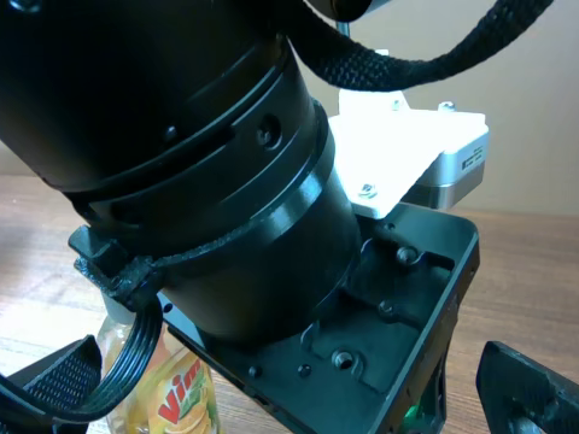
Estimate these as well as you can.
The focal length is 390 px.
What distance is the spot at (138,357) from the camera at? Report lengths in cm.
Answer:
8.9
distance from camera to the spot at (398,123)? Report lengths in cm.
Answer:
13.9
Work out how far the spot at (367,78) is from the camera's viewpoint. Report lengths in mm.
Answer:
76
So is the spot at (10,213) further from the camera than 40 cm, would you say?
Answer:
yes
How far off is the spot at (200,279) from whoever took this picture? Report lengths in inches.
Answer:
2.9
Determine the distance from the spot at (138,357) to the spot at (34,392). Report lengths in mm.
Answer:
22
